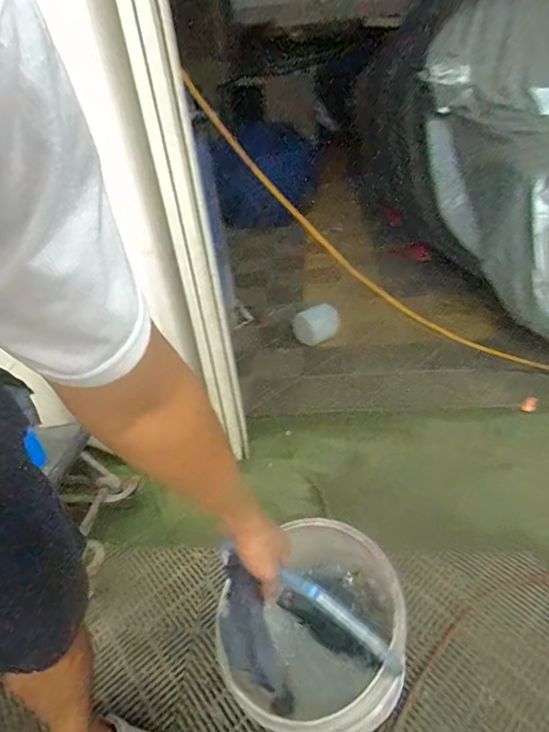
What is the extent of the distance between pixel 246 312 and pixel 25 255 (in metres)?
1.835

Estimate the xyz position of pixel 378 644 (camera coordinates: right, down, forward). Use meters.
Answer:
(0.136, 0.362, 0.592)

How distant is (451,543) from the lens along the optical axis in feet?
3.740

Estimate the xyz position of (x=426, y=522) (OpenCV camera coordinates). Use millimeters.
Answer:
(409, 417, 1210)

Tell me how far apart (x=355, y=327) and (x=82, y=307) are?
64.74 inches

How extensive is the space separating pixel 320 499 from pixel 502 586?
484 millimetres

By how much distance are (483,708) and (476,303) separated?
131.6 cm

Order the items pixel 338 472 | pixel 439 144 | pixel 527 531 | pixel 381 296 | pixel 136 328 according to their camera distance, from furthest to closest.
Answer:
1. pixel 439 144
2. pixel 381 296
3. pixel 338 472
4. pixel 527 531
5. pixel 136 328

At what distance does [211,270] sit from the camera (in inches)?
42.77

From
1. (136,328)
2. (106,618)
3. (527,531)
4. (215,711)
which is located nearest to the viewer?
(136,328)

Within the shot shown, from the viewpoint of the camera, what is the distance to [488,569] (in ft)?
3.520

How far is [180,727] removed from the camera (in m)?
0.895

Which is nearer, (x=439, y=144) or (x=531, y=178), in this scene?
(x=531, y=178)

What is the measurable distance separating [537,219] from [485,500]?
3.263 ft

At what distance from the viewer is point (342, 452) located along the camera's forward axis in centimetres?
151.3

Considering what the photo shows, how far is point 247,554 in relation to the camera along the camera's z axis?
556 millimetres

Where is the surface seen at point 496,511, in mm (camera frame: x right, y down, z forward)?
(609, 397, 1231)

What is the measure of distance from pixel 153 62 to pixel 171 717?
1206mm

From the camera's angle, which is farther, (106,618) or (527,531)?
(527,531)

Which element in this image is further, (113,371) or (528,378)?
(528,378)

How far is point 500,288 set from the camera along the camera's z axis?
165.0 centimetres

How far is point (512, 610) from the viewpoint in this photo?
0.987 metres

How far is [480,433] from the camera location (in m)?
1.464
